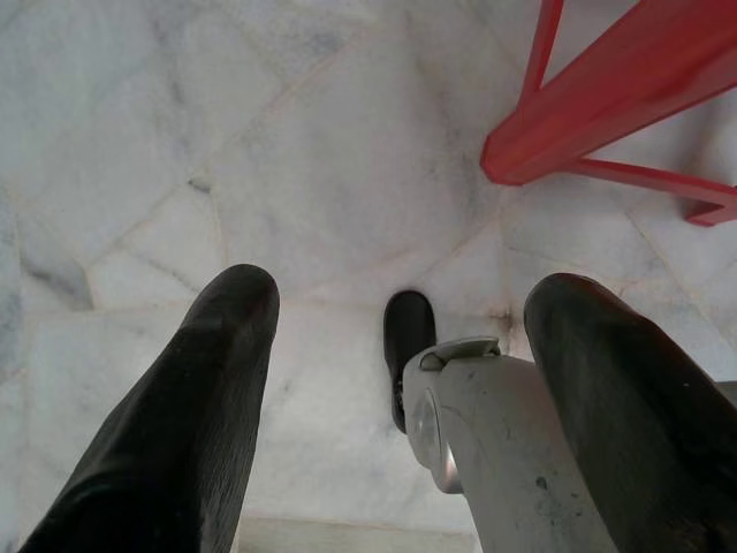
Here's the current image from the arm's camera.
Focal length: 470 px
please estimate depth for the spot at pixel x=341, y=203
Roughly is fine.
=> 0.64 m.
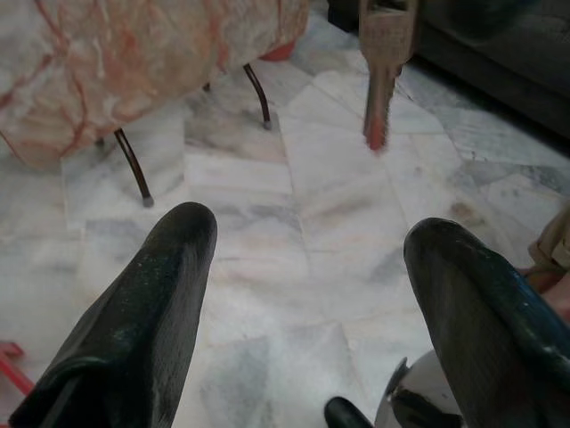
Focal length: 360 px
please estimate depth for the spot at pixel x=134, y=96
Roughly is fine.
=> 0.76 m.
